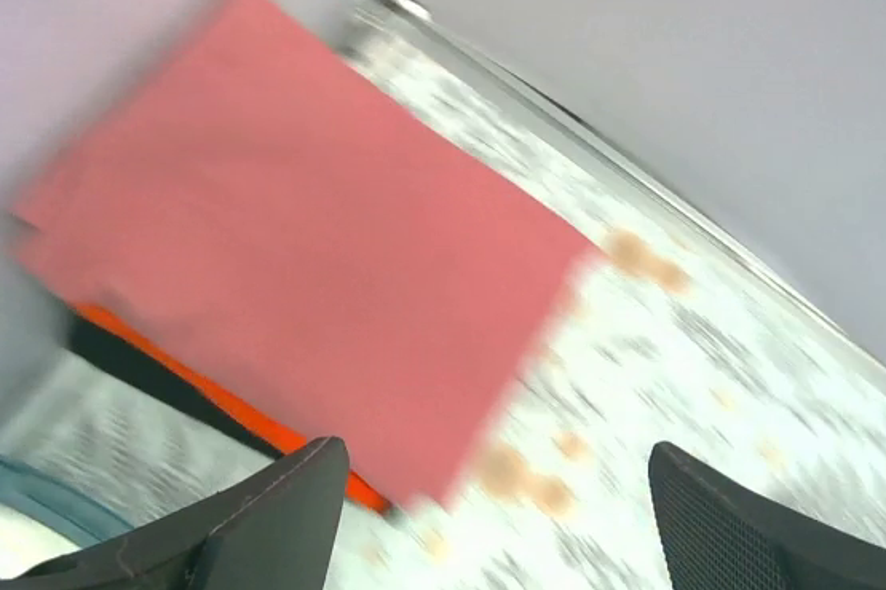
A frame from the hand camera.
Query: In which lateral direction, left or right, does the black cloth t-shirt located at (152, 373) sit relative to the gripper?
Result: left
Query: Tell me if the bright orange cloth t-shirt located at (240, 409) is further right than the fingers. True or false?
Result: false
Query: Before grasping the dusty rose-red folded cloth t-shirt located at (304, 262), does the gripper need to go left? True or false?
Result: true
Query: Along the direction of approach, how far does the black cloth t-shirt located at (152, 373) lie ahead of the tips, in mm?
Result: 160 mm
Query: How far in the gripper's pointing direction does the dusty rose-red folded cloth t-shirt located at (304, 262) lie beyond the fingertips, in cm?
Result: 19.7 cm
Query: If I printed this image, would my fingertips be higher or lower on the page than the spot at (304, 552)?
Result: higher
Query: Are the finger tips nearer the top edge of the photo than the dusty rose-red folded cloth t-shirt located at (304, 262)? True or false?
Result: false
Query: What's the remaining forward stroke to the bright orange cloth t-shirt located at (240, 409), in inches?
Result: 5.4 in
